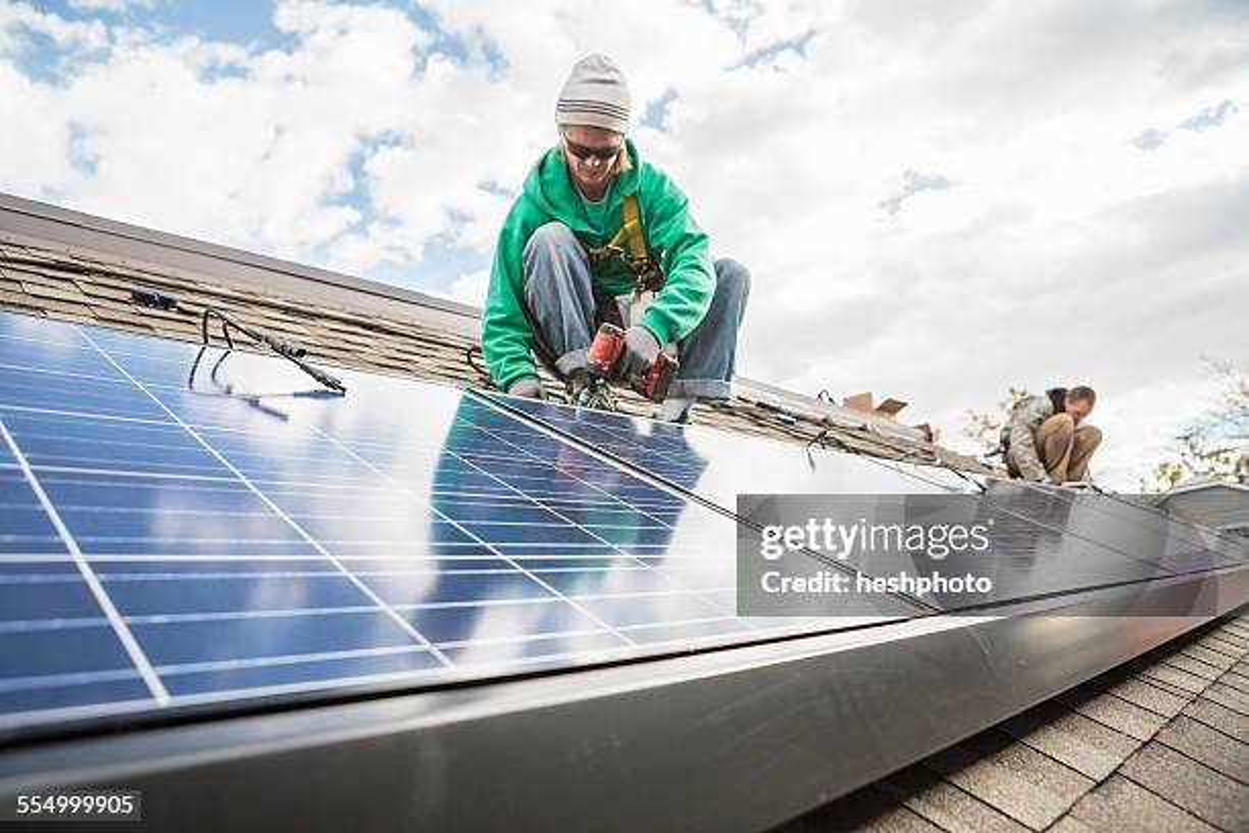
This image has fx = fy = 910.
**Question:** What is the Euclidean distance between the red and black drill at (x=613, y=356) and the dark blue solar cell at (x=268, y=635)? No need to be exact. Write numbers in words.
**Answer:** one hundred fifty-one centimetres

**Question:** I want to know how far the dark blue solar cell at (x=268, y=635) is from the camera. No need to be exact. Write numbers in words.
**Answer:** fifty-two centimetres

**Question:** Measure the dark blue solar cell at (x=268, y=635) for me, longest side. No need to be exact. Write numbers in words.
**Answer:** sixteen centimetres

